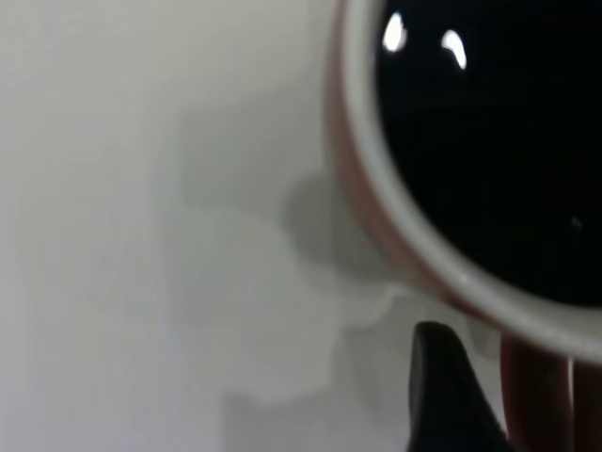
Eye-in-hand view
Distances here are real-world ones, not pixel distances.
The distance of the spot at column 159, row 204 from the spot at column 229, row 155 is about 26 mm.
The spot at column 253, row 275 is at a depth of 175 mm.
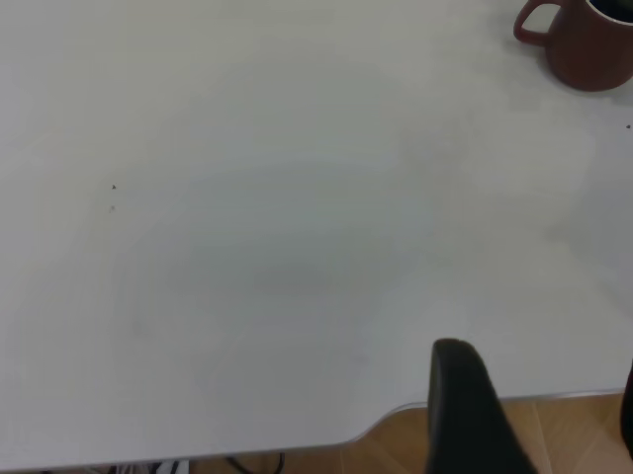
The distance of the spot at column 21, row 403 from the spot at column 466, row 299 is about 354 mm.
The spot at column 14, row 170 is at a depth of 544 mm.
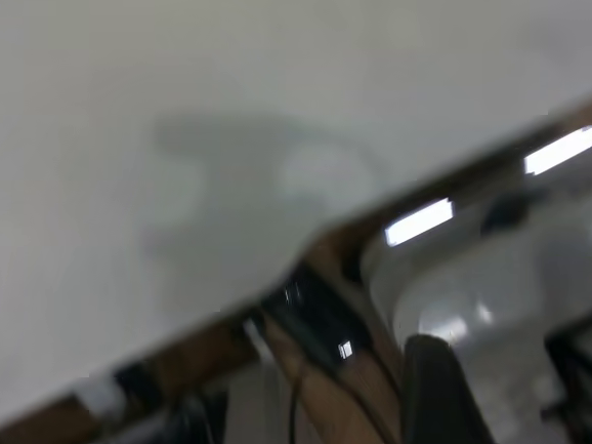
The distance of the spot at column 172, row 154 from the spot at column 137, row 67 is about 65 mm.
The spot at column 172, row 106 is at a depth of 454 mm.
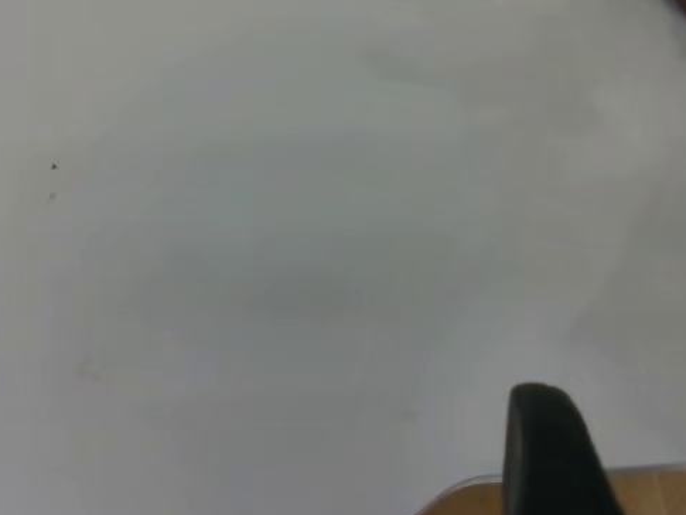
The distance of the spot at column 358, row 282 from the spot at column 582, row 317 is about 131 mm.
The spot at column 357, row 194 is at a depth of 532 mm.
